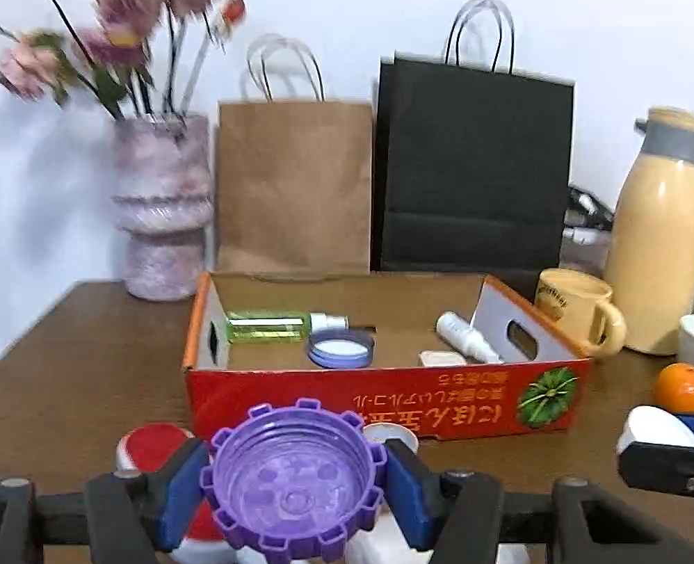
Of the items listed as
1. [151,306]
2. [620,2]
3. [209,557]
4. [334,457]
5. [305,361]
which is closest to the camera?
[334,457]

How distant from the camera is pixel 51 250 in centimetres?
72.1

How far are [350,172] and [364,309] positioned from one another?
18.8cm

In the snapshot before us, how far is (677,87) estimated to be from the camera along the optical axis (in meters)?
0.737

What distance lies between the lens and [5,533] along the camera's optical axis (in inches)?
2.60

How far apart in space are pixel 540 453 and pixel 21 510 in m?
0.396

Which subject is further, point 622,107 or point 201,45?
point 622,107

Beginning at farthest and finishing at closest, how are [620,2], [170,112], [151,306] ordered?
[620,2], [151,306], [170,112]

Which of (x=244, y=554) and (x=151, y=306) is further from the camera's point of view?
(x=151, y=306)

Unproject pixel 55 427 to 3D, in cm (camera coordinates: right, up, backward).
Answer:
(-23.8, -11.7, -36.5)

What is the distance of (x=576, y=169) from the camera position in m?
0.767

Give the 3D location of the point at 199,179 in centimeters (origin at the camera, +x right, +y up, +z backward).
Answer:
(-18.2, 13.1, -62.5)

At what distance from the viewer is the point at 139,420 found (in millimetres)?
393

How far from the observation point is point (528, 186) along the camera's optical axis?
2.124 ft

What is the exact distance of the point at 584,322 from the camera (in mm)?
567

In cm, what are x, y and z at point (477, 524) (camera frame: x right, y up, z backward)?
(2.4, -4.2, -8.1)

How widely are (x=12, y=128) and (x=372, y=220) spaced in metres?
0.565

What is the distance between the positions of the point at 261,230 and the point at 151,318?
0.187 m

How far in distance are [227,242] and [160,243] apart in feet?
0.331

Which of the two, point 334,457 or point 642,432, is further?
point 642,432

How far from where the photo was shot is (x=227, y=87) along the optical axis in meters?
0.678

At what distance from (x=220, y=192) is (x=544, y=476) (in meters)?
0.531

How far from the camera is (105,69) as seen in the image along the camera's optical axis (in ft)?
1.763
